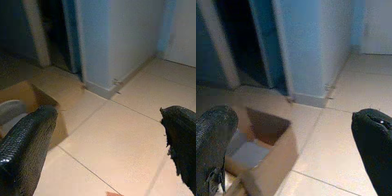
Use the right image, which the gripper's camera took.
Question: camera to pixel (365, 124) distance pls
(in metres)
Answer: From the lens, pixel (365, 124) is about 0.087 metres away.

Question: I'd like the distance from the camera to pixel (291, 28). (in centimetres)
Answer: In camera coordinates, pixel (291, 28) has a depth of 103.5 centimetres.

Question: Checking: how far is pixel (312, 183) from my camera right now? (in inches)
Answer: Seen from the camera, pixel (312, 183) lies at a depth of 34.7 inches.

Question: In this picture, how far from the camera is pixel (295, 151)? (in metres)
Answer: The z-distance from the camera to pixel (295, 151) is 0.941 metres.

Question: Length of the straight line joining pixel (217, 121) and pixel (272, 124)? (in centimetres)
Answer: A straight line from pixel (217, 121) to pixel (272, 124) would be 85.9 centimetres long.

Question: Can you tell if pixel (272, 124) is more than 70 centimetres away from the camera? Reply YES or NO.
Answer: YES

